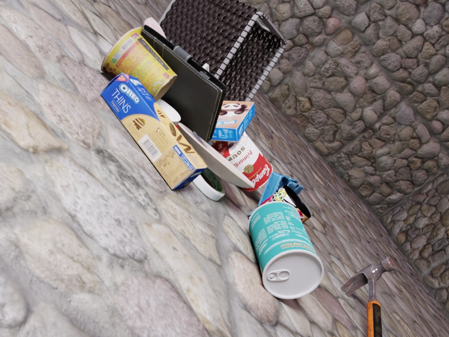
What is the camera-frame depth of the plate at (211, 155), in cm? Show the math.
Edges: (178, 124), (252, 188)
True span across the line of sight ≈ 18.6 cm
Apparent span = √((252 − 178)² + (188 − 124)²) = 98 px
Focal length ≈ 480 px
Distance from the camera = focal length × true span ÷ apparent span = 480 × 18.6 ÷ 98 = 91.1 cm
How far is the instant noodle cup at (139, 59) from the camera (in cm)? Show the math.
Edges: (114, 44), (172, 84)
True span across the line of sight ≈ 12.8 cm
Apparent span = √((172 − 114)² + (84 − 44)²) = 70 px
Distance from the camera = focal length × true span ÷ apparent span = 480 × 12.8 ÷ 70 = 87.8 cm
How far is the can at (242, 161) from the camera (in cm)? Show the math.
Edges: (220, 141), (255, 190)
True span across the line of sight ≈ 13.3 cm
Apparent span = √((255 − 220)² + (190 − 141)²) = 60 px
Distance from the camera = focal length × true span ÷ apparent span = 480 × 13.3 ÷ 60 = 106.4 cm
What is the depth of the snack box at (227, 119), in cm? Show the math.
Edges: (205, 139), (253, 103)
True span across the line of sight ≈ 13.0 cm
Apparent span = √((253 − 205)² + (139 − 103)²) = 60 px
Distance from the camera = focal length × true span ÷ apparent span = 480 × 13.0 ÷ 60 = 104.0 cm
